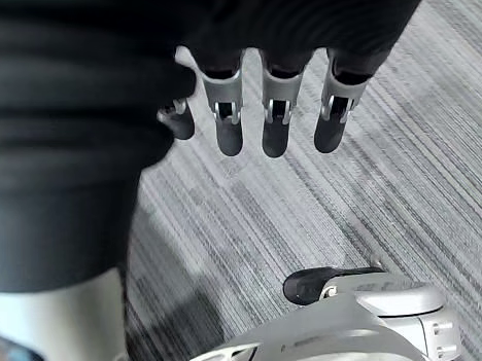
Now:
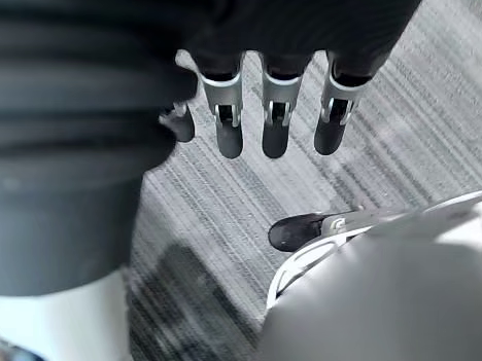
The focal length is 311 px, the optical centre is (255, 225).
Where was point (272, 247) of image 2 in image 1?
[286, 299]
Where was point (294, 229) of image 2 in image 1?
[308, 283]
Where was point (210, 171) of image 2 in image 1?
[229, 220]
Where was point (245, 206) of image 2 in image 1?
[262, 256]
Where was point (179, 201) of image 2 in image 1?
[199, 248]
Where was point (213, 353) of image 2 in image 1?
out of view
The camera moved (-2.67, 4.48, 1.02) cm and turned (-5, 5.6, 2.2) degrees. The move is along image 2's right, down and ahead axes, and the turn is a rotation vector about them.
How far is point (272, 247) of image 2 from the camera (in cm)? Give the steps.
Match in image 1: (286, 299)
Lens distortion: small
Corrected for the turn = (286, 299) rotated by (5, -5.6, -2.2) degrees = (257, 270)
Disparity in y = 270 − 247 = 23 px
Pixels from centre = 270 − 225 = 45 px
Depth = (focal length × move down − pixels from centre × move ahead) / disparity = (311 × 4.48 − 45 × 1.02) / 23 = (1393.28 − 45.9) / 23 = 1347.38 / 23 = 58.6 cm
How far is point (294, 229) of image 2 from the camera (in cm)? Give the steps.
Match in image 1: (308, 283)
Lens distortion: small
Corrected for the turn = (308, 283) rotated by (5, -5.6, -2.2) degrees = (278, 253)
Disparity in y = 253 − 229 = 24 px
Pixels from centre = 253 − 225 = 28 px
Depth = (focal length × move down − pixels from centre × move ahead) / disparity = (311 × 4.48 − 28 × 1.02) / 24 = (1393.28 − 28.56) / 24 = 1364.72 / 24 = 56.9 cm
